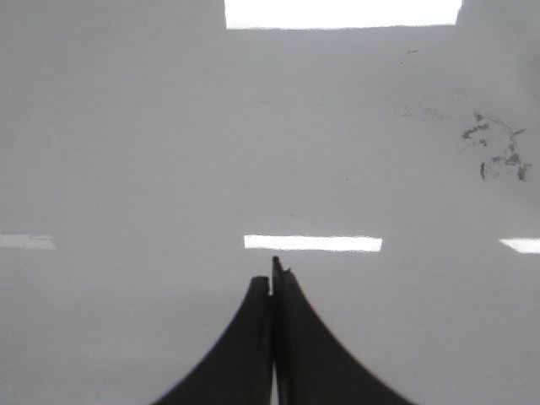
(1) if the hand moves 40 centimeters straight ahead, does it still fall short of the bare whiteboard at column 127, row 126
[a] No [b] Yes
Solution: [a] No
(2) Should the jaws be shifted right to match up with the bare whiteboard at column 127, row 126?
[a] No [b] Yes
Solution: [a] No
